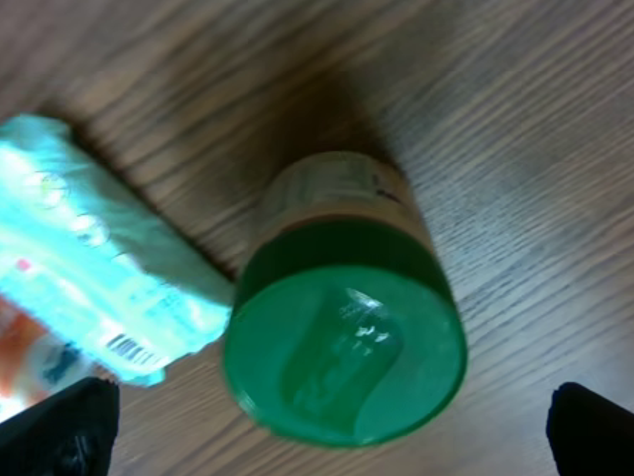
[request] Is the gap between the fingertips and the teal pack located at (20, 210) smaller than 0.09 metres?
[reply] no
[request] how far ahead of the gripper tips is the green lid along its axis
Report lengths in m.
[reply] 0.025
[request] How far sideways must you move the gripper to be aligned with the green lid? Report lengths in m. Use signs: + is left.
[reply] -0.003
